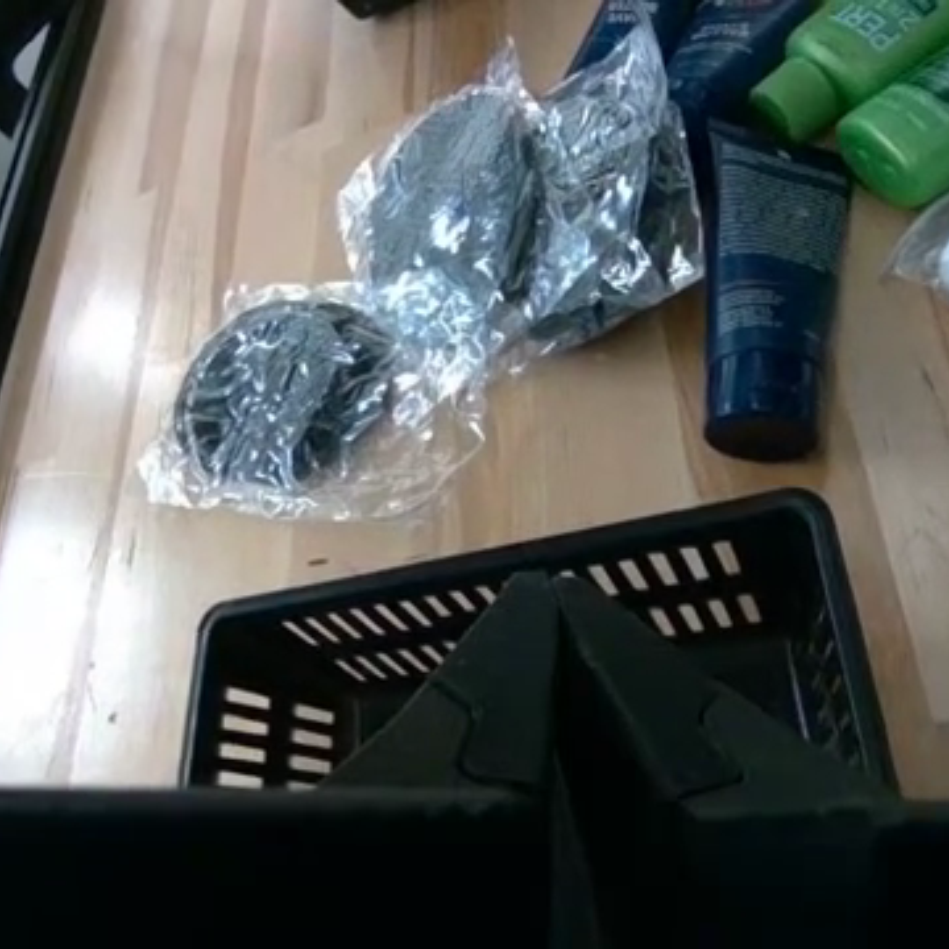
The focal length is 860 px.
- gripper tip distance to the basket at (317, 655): 13.8 cm
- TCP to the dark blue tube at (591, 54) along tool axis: 23.3 cm
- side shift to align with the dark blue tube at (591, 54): right 3.0 cm
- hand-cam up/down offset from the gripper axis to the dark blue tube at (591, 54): up 9.5 cm
